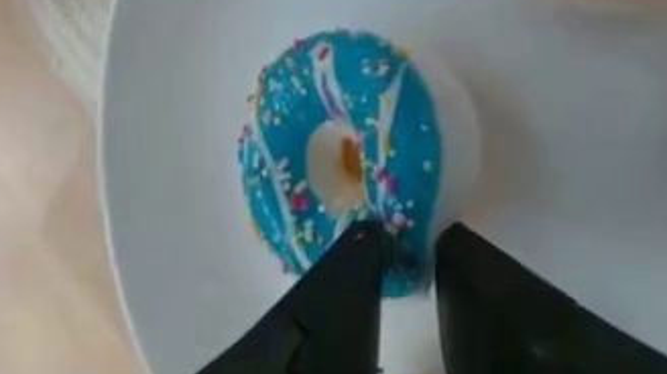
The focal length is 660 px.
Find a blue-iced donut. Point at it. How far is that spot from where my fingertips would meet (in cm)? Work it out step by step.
Where the fingertips would meet: pixel (419, 251), depth ≈ 10.9 cm
Blue-iced donut: pixel (360, 139), depth ≈ 10.9 cm
Forward = object depth - fingertip depth = 10.9 - 10.9 = 0.0 cm
Right of the fingertips ≈ -1.0 cm
Down from the fingertips ≈ -1.9 cm
Straight-line distance = sqrt(forward^2 + right^2 + down^2) = sqrt(0.0^2 + (-1.0)^2 + (-1.9)^2) = 2.1 cm
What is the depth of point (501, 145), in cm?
11.7
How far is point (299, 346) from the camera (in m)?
0.064
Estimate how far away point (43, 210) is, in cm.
18.7
